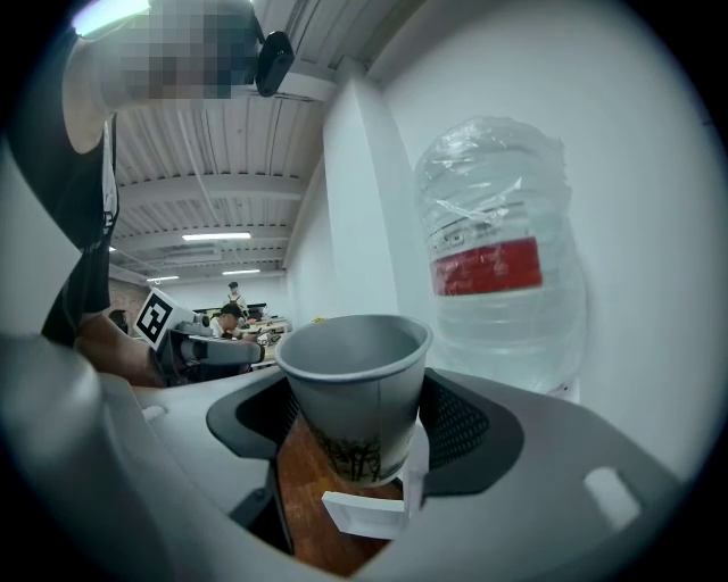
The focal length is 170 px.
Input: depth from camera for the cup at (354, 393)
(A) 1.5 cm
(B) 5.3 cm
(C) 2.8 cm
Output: B
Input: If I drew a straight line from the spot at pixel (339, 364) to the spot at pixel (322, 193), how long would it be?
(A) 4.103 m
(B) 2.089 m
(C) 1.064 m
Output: B
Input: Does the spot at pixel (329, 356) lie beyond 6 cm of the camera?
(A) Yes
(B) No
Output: A
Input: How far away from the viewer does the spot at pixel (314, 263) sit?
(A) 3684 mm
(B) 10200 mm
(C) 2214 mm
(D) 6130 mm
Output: C
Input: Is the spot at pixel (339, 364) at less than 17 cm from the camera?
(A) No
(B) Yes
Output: B
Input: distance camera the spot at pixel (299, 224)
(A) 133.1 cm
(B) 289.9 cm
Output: B
